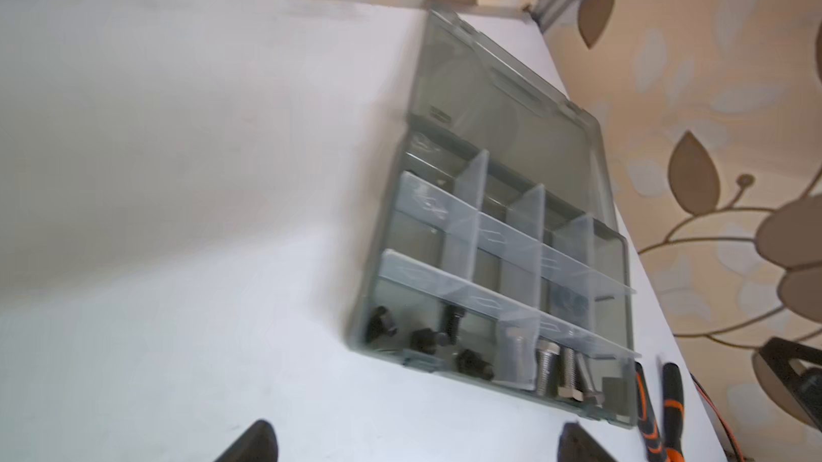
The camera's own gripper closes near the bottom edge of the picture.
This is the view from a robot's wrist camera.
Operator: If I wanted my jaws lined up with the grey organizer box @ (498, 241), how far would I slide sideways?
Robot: 8.4 centimeters to the right.
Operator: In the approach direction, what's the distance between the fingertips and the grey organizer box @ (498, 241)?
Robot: About 24.8 centimeters.
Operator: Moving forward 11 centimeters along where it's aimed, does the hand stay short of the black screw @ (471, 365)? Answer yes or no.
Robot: Yes.
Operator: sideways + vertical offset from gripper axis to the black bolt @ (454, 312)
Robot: 3.7 centimeters to the right, then 10.2 centimeters down.
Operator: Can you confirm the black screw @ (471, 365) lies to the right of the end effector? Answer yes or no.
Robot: Yes.
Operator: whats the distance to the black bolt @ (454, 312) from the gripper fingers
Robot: About 22.4 centimeters.
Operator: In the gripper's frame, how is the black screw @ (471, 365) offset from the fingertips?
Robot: 4.9 centimeters to the right, then 13.2 centimeters down, then 16.4 centimeters forward.
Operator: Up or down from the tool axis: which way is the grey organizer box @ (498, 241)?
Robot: Down.
